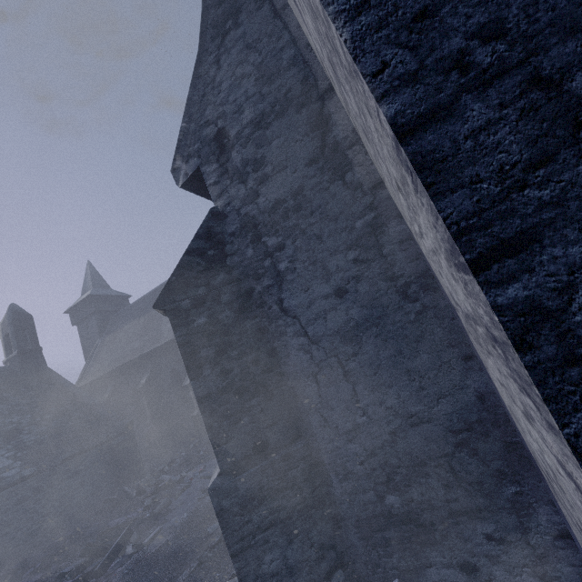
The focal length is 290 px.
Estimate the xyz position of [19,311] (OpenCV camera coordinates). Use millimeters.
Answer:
(-17927, 1351, 19219)

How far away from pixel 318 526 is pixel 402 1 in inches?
197

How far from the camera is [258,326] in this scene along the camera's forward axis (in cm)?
437

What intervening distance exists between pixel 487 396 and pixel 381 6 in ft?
11.5

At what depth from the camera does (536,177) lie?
1.02 meters

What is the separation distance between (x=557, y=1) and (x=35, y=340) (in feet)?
84.0

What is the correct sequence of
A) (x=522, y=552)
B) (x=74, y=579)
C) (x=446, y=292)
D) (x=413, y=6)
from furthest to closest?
(x=74, y=579) → (x=522, y=552) → (x=446, y=292) → (x=413, y=6)

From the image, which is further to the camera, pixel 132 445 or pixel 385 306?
pixel 132 445

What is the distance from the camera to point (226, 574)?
5.40m

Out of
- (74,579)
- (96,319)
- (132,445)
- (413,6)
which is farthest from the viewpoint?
(96,319)

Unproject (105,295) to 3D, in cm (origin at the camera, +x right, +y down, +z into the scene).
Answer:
(-1844, 41, 2900)

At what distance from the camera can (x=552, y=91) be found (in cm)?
100

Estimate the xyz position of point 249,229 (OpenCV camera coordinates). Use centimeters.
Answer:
(-64, -95, 448)

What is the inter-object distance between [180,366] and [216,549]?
15300mm

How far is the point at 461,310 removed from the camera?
2.22m

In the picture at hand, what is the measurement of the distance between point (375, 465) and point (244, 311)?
106 inches

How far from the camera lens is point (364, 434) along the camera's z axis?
3.73 meters

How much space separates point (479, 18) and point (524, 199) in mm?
714

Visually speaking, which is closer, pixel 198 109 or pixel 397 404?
pixel 397 404

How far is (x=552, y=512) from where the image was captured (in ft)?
9.56

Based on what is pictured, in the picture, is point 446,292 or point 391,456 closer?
point 446,292

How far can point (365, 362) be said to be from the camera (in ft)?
12.2

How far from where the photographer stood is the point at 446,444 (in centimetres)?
332
